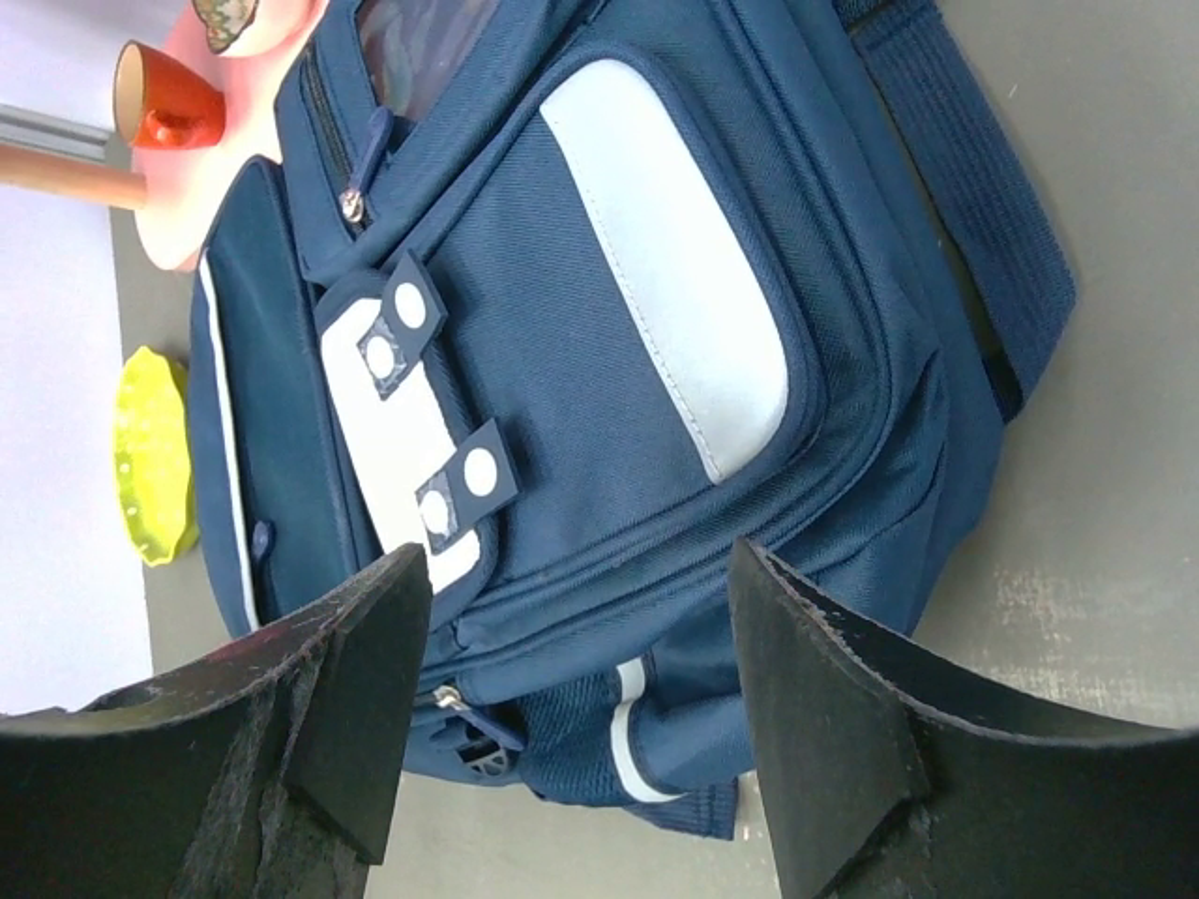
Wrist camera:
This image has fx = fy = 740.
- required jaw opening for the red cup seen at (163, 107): 7 cm
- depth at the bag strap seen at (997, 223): 22 cm
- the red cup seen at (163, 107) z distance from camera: 47 cm
